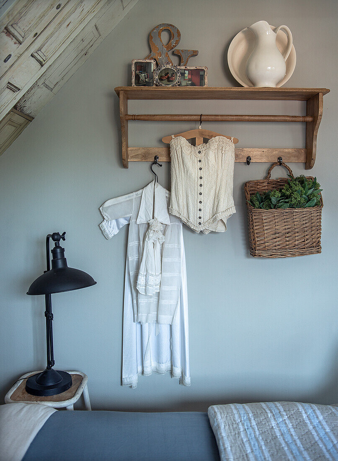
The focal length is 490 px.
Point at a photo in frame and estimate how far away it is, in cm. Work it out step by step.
Pixel: (193, 76)
Endpoints: (180, 74), (207, 78)
Size in pixels = sqrt((207 - 180)**2 + (78 - 74)**2) = 27 px
Physical size ~ 13.4 cm
Depth = focal length * physical size / size in pixels = 490 * 13.4 / 27 = 243.2 cm
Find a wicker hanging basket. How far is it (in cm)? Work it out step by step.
Pixel: (282, 224)
Endpoints: (248, 182), (306, 254)
Size in pixels = sqrt((306 - 248)**2 + (254 - 182)**2) = 92 px
Physical size ~ 44.2 cm
Depth = focal length * physical size / size in pixels = 490 * 44.2 / 92 = 235.4 cm
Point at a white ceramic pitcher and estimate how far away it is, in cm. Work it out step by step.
Pixel: (267, 55)
Endpoints: (264, 86), (265, 21)
Size in pixels = sqrt((265 - 264)**2 + (86 - 21)**2) = 65 px
Physical size ~ 31.7 cm
Depth = focal length * physical size / size in pixels = 490 * 31.7 / 65 = 239.0 cm
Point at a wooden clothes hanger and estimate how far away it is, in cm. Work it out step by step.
Pixel: (198, 135)
Endpoints: (162, 138), (236, 138)
Size in pixels = 236 - 162 = 74 px
Physical size ~ 37.1 cm
Depth = focal length * physical size / size in pixels = 490 * 37.1 / 74 = 245.7 cm
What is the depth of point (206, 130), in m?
2.456
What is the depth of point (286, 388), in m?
2.586
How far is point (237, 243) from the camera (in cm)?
257.3
